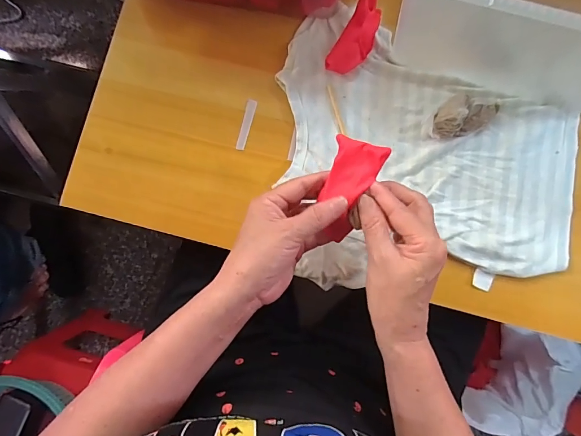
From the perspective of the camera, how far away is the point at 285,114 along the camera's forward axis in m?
0.41

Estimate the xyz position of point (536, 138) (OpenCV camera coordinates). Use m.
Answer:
(0.274, -0.088, 0.409)

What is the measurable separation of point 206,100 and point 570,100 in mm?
413

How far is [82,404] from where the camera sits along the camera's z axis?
295 millimetres

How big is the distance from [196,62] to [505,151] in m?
0.37

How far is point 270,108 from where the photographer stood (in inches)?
16.45

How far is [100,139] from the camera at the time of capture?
1.357 feet

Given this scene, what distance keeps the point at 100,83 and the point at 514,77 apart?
0.47 metres

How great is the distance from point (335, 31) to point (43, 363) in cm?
71.9

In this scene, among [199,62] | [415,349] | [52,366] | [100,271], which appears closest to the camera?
[415,349]

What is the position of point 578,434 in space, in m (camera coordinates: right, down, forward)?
(0.497, 0.373, 0.631)

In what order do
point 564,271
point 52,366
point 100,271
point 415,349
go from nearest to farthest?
point 415,349 < point 564,271 < point 52,366 < point 100,271

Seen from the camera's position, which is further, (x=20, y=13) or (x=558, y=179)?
(x=20, y=13)

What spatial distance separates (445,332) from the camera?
1.389 ft

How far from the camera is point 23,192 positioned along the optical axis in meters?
1.15

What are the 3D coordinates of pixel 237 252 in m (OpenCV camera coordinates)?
(-0.044, 0.029, 0.303)

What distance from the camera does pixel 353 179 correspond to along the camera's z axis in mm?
315

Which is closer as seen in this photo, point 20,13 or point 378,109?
point 378,109

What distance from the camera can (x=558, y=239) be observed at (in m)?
0.40

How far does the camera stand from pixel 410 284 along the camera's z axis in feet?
0.93

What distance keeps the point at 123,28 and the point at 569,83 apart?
20.46 inches

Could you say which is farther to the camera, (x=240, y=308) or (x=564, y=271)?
(x=564, y=271)

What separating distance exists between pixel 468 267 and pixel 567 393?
0.45 metres
